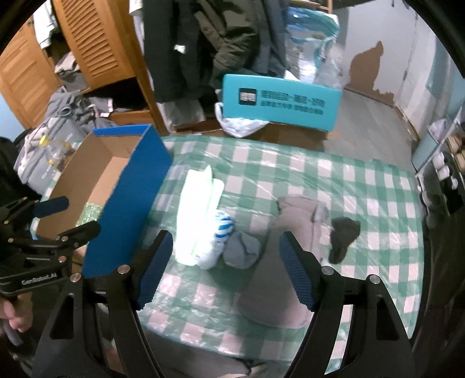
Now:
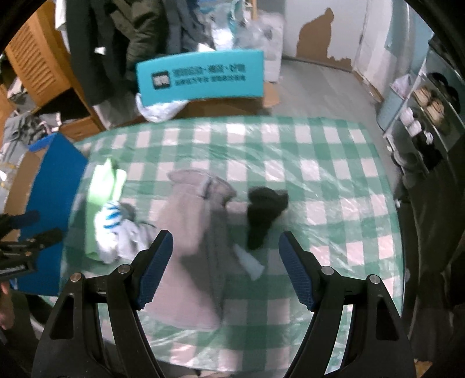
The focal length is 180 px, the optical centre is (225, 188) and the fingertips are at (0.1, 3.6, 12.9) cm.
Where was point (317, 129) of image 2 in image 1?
[380, 174]
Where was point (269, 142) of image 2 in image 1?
[348, 180]
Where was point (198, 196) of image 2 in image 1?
[309, 220]
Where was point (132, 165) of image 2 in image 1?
[229, 178]
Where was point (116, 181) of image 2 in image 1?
[213, 189]
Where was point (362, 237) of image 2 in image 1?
[399, 263]
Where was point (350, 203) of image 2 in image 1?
[395, 236]
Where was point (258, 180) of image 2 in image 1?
[338, 210]
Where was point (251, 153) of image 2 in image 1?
[334, 187]
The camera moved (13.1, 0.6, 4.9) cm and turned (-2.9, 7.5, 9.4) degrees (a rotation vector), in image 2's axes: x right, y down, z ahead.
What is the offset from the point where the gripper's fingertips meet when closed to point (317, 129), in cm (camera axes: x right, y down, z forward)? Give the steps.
In image 1: (380, 174)
Lens distortion: too large to triangulate
Depth by eye ≈ 28.4 cm
Right of the camera ≈ 16.9 cm
Down from the camera ≈ -10.7 cm
From the fingertips = (right, down, depth) - fingertips = (16.9, -10.7, 28.4) - (0.1, 3.6, 12.9) = (16.8, -14.3, 15.5) cm
Would closing now pinch that exact spot? no
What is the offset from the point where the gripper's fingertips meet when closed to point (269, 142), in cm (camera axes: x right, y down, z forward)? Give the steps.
In image 1: (348, 180)
Lens distortion: too large to triangulate
Depth by eye ≈ 28.9 cm
Right of the camera ≈ 7.5 cm
Down from the camera ≈ -7.7 cm
From the fingertips = (right, down, depth) - fingertips = (7.5, -7.7, 28.9) - (0.1, 3.6, 12.9) = (7.4, -11.3, 16.0) cm
Would closing now pinch that exact spot? no
